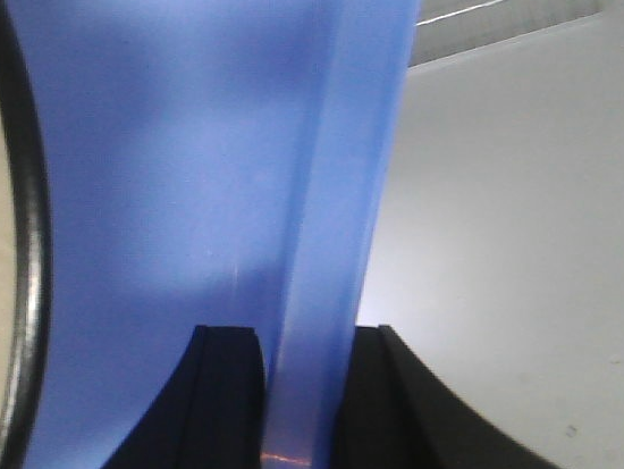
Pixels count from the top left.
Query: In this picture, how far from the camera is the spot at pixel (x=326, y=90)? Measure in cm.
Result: 11.7 cm
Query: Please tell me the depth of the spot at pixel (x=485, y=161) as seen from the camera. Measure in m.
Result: 1.044 m
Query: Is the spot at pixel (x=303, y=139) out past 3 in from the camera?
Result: yep
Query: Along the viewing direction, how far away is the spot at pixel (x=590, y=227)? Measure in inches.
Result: 40.1 in
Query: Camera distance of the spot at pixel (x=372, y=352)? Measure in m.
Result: 0.103 m
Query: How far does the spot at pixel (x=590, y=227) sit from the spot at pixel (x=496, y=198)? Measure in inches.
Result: 6.6 in
